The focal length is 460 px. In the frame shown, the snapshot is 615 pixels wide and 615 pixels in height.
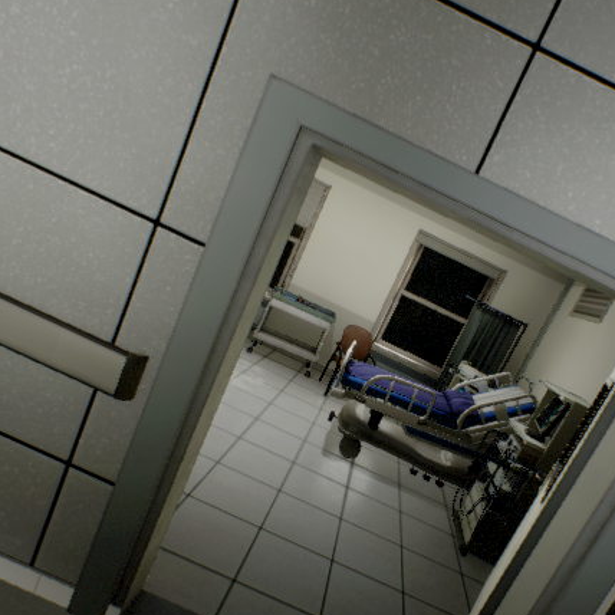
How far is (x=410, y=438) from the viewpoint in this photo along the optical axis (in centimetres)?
444

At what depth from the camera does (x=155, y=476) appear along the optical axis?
5.82ft

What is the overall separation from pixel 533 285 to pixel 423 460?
10.9 ft

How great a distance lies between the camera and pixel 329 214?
658 cm

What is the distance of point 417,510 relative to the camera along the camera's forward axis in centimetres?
380

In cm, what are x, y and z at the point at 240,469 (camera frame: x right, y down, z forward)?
(-49, 123, 342)

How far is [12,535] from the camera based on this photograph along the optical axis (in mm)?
1950

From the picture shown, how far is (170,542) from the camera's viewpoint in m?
2.46

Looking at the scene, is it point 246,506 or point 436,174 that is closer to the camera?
point 436,174

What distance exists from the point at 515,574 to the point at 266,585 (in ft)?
4.30

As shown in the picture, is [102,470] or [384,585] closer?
[102,470]

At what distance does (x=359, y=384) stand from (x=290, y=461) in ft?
3.02

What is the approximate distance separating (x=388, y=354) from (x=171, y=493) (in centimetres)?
505

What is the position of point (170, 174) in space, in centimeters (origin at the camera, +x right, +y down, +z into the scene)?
(-45, -44, 170)

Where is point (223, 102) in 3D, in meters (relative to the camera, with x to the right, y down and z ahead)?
(-0.26, -0.66, 1.65)

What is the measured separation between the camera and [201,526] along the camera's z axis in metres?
2.67

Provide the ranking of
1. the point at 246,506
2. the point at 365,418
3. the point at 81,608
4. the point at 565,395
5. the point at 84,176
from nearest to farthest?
the point at 84,176, the point at 81,608, the point at 246,506, the point at 565,395, the point at 365,418

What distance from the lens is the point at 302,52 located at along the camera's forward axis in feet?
5.20

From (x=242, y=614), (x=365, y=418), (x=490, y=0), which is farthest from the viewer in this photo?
(x=365, y=418)

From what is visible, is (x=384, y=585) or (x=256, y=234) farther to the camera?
(x=384, y=585)

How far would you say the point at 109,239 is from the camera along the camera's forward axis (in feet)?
5.77

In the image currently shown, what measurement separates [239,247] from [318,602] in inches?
78.5

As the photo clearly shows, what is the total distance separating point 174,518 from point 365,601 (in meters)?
1.22
